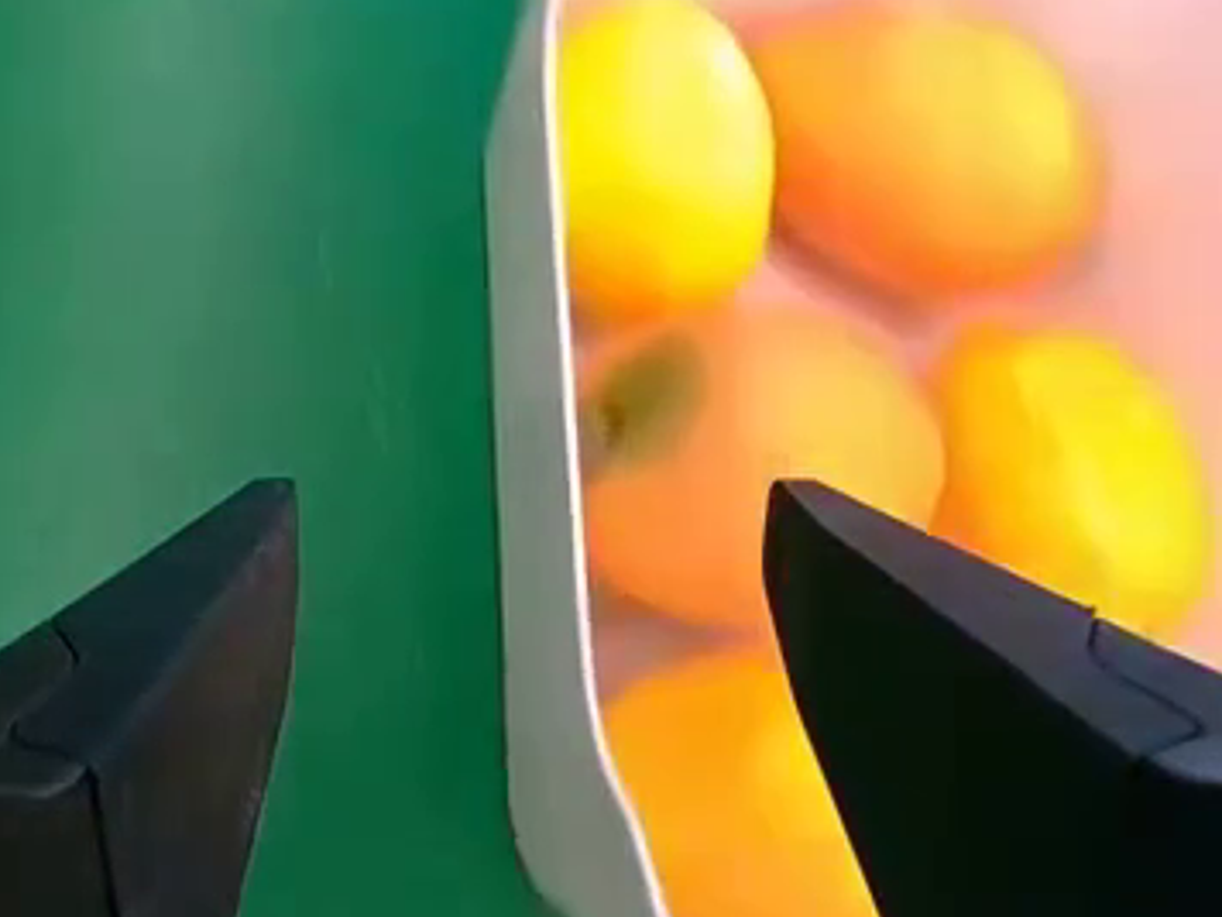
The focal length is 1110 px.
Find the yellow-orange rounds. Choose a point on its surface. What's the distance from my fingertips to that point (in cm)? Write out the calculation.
Where the fingertips would meet: at (568, 550), depth ~ 10.9 cm
Yellow-orange rounds: at (870, 149), depth ~ 21.9 cm
Forward = object depth - fingertip depth = 21.9 - 10.9 = 11.0 cm
Right of the fingertips ~ 7.0 cm
Down from the fingertips ~ -6.0 cm
Straight-line distance = sqrt(forward**2 + right**2 + down**2) = sqrt(11.0**2 + 7.0**2 + (-6.0)**2) = 14.4 cm
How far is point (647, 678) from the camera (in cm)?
18.8
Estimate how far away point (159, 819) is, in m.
0.066
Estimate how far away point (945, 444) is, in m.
0.212
